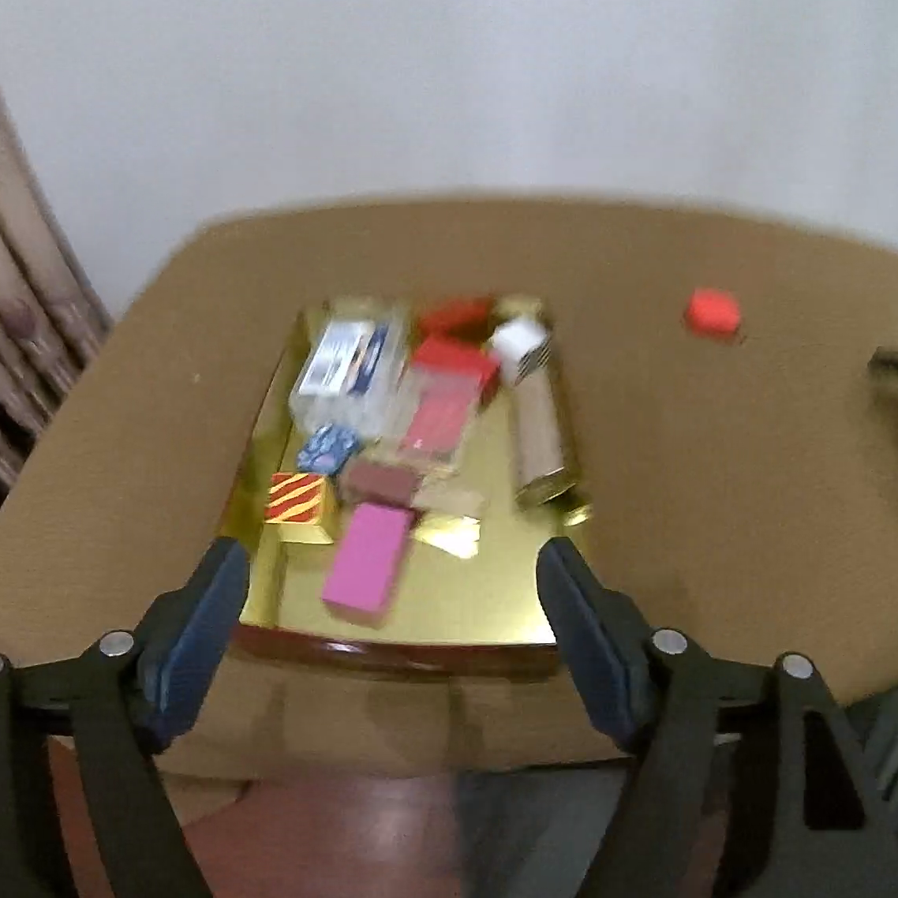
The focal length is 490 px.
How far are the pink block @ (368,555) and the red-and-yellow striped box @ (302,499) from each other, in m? around 0.04 m
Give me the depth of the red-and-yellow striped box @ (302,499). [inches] around 10 in
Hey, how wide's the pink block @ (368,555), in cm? around 3 cm
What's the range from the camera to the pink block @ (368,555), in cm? around 24 cm
